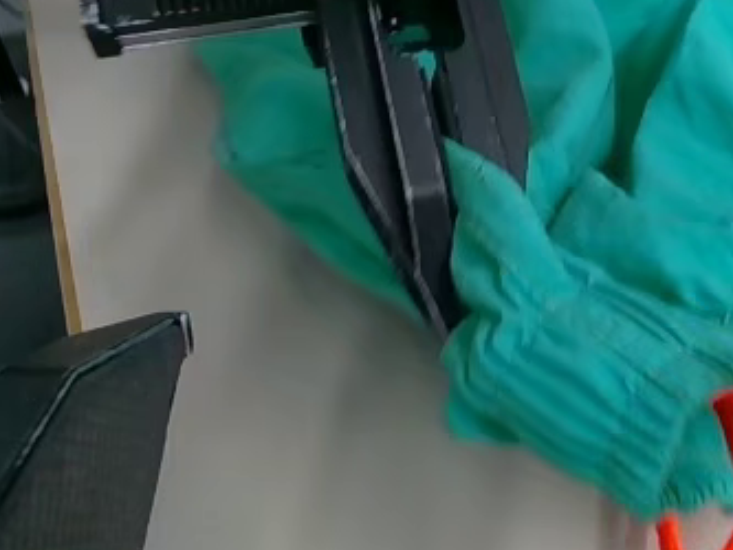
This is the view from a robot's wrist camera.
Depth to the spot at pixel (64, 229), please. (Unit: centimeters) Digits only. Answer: 26
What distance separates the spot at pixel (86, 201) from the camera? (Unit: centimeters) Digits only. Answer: 26
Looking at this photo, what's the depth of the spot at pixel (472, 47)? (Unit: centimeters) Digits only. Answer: 16
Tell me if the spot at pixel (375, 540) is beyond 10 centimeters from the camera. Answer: Yes
